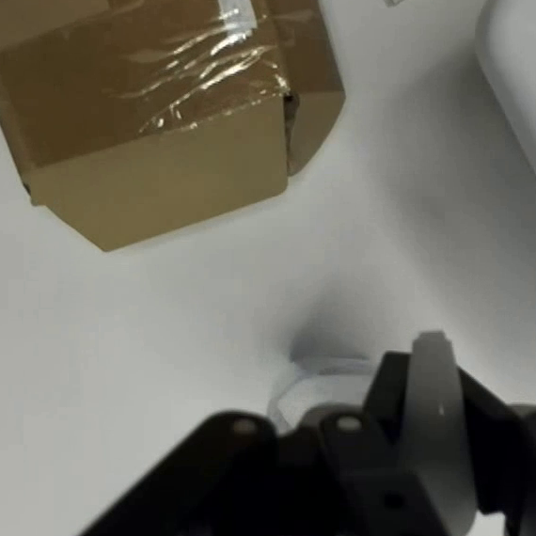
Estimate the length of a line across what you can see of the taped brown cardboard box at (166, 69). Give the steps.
Actual span ≈ 14.1 cm
Edge pixels: (0, 123), (322, 19)
Apparent span = sqrt((322 - 0)^2 + (123 - 19)^2) = 338 px
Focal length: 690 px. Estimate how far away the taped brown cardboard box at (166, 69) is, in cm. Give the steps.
Depth = focal length * actual span / apparent span = 690 * 14.1 / 338 = 28.8 cm
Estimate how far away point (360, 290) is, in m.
0.352
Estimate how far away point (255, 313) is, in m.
0.350
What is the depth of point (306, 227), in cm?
34.5
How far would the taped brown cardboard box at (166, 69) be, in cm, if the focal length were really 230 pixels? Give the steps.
Depth = focal length * actual span / apparent span = 230 * 14.1 / 338 = 9.6 cm
